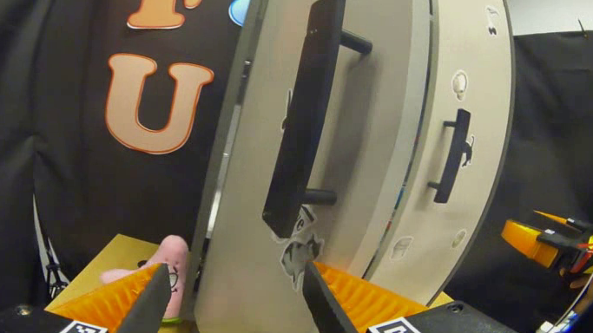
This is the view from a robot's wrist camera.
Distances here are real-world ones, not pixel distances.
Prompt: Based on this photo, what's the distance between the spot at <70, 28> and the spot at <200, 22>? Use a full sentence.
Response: The direct distance between the spot at <70, 28> and the spot at <200, 22> works out to 42.3 cm.

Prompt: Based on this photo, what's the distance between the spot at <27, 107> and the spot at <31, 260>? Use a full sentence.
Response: The direct distance between the spot at <27, 107> and the spot at <31, 260> works out to 59.6 cm.

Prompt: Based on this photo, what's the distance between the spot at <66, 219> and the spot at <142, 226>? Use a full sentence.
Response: The direct distance between the spot at <66, 219> and the spot at <142, 226> works out to 27.8 cm.

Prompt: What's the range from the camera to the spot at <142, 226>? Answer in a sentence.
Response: The distance from the camera to the spot at <142, 226> comes out to 76.3 cm.

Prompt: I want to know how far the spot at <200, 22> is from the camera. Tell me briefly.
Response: The spot at <200, 22> sits 67.2 cm from the camera.

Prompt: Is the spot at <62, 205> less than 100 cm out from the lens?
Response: yes

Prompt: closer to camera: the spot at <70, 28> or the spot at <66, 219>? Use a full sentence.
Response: Between the spot at <70, 28> and the spot at <66, 219>, the one that comes first in depth is the spot at <70, 28>.

